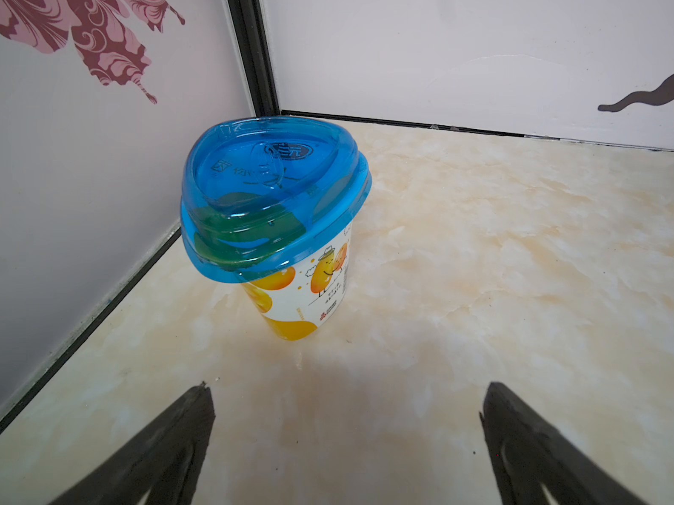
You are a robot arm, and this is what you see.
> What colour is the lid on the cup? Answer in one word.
Blue
> Which is more close to camera, the cup lid near x=270, y=191 or point x=546, y=418?
the cup lid near x=270, y=191
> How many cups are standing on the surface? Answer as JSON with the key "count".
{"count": 1}
> In this image, is point x=657, y=68 over 0.1 m away from the camera?
yes
> Is point x=53, y=304 farther from the camera than point x=329, y=375?
yes
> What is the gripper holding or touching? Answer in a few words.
Nothing
